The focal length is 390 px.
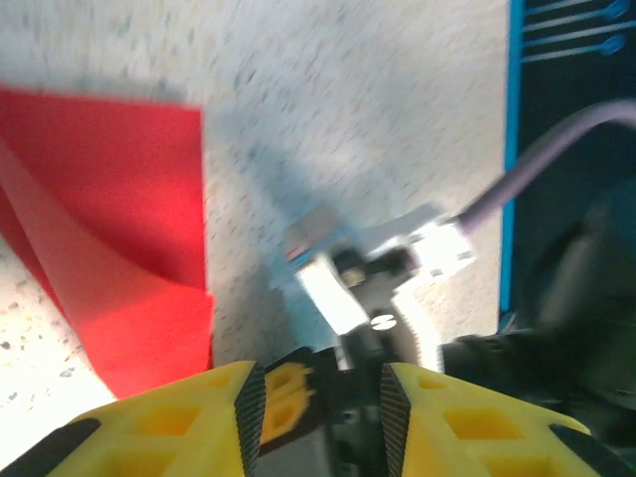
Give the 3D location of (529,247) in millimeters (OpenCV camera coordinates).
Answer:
(306, 14, 557)

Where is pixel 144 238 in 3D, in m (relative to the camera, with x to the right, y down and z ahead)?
(-0.065, 0.000, 0.144)

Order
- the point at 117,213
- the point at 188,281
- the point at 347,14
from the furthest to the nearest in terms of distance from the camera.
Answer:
the point at 347,14
the point at 188,281
the point at 117,213

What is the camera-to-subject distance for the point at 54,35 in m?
0.116

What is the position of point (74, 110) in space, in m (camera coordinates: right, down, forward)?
(-0.078, -0.040, 0.122)

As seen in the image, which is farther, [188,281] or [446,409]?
[188,281]

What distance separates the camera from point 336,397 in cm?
14.5

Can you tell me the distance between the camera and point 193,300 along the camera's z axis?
16.1cm

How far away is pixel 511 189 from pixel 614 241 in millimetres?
33

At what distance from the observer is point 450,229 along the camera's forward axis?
11.8cm

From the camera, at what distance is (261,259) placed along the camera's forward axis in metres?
0.191

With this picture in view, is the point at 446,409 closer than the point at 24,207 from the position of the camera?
Yes

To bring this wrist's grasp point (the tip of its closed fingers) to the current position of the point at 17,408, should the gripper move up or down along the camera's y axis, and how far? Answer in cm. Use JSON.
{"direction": "down", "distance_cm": 1.9}

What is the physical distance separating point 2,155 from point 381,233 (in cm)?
11.5

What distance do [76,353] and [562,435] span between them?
0.140 meters

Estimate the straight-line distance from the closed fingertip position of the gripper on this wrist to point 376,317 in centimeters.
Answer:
4.5

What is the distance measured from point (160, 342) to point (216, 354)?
0.031 m

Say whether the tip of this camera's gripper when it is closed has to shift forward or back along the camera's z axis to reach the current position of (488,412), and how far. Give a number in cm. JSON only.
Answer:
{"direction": "back", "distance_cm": 2.5}

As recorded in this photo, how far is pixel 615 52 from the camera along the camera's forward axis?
44.8cm

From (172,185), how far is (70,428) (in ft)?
0.340

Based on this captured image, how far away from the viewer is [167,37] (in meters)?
0.142

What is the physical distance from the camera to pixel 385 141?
0.263 meters

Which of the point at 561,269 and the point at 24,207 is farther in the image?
the point at 561,269

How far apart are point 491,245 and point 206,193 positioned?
0.403 meters

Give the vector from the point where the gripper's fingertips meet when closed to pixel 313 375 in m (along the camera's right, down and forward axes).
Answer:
(-0.003, 0.024, 0.072)

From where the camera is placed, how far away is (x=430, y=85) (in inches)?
11.98

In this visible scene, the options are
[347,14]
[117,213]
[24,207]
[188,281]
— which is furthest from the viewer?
[347,14]
